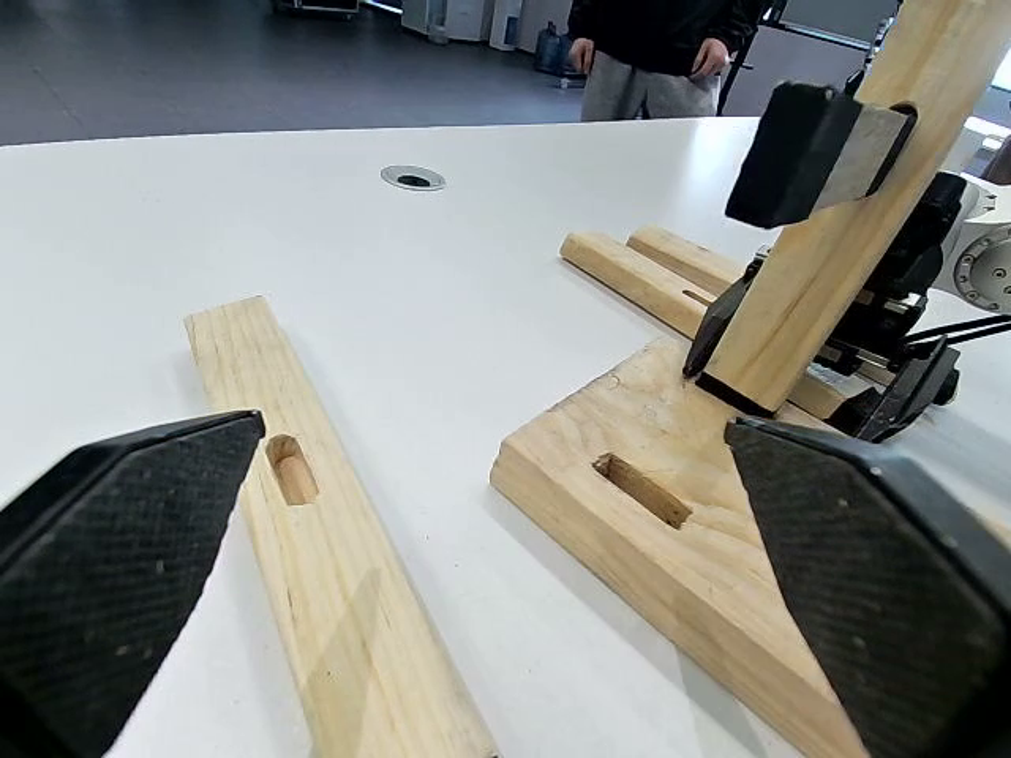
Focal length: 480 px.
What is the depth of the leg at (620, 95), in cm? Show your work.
True size ≈ 15.9 cm
Edge pixels: (586, 84), (642, 102)
Size in the image = √((642 − 586)² + (102 − 84)²) = 59 px
Depth = focal length × true size / size in the image = 480 × 15.9 / 59 = 129.4 cm
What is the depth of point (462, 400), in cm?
23.4
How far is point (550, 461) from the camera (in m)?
0.181
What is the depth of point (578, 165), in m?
0.572
